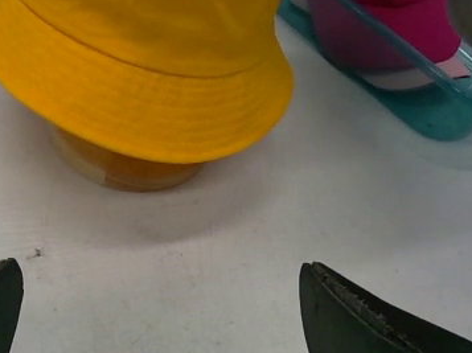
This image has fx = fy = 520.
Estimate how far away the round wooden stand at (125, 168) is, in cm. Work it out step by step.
Real span ≈ 10.5 cm
Edges: (60, 151), (183, 183)
Span in the image = √((183 − 60)² + (183 − 151)²) = 127 px
Distance from the camera = focal length × real span ÷ span in the image = 520 × 10.5 ÷ 127 = 43.0 cm
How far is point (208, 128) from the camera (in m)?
0.337
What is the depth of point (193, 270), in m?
0.407
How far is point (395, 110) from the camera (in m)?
0.563
